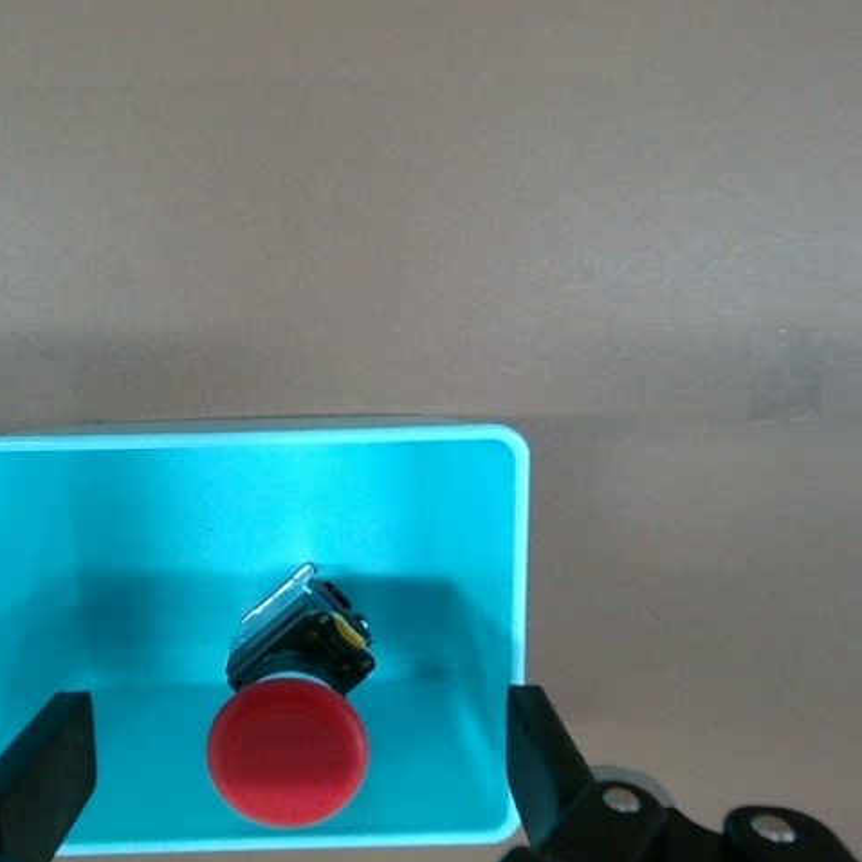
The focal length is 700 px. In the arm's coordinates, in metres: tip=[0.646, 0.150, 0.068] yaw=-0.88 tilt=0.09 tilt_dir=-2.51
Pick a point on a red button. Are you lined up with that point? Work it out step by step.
Red button: pixel (285, 760)
Going straight down, the gripper lands at: (304, 704)
Offset right in the image ≈ -0.004 m
Offset up in the image ≈ -0.012 m
Image right, in the arm's axes = (cos(yaw), sin(yaw)) = (cos(-0.88), sin(-0.88)) = (0.637, -0.771)
Image up, in the arm's axes = (-sin(yaw), cos(yaw)) = (0.771, 0.637)
Move = offset right · image right + offset up · image up = -0.004 · (0.637, -0.771) + (-0.012) · (0.771, 0.637) = (-0.012, -0.005) m
Target = tip + move = (0.646, 0.150) + (-0.012, -0.005) = (0.634, 0.145) m
Distance to move = √((-0.012)² + (-0.005)²) = 0.013 m
Lined up (within 0.02 m)? 0.013 < 0.02, so yes
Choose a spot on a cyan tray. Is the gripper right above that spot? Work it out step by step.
Cyan tray: pixel (2, 543)
Going straight down, the gripper lands at: (304, 704)
Offset right in the image ≈ -0.083 m
Offset up in the image ≈ 0.031 m
Image right, in the arm's axes = (cos(yaw), sin(yaw)) = (cos(-0.88), sin(-0.88)) = (0.637, -0.771)
Image up, in the arm's axes = (-sin(yaw), cos(yaw)) = (0.771, 0.637)
Move = offset right · image right + offset up · image up = -0.083 · (0.637, -0.771) + 0.031 · (0.771, 0.637) = (-0.029, 0.084) m
Target = tip + move = (0.646, 0.150) + (-0.029, 0.084) = (0.617, 0.234) m
Distance to move = √((-0.029)² + 0.084²) = 0.089 m
Lined up (within 0.02 m)? 0.089 ≥ 0.02, so no
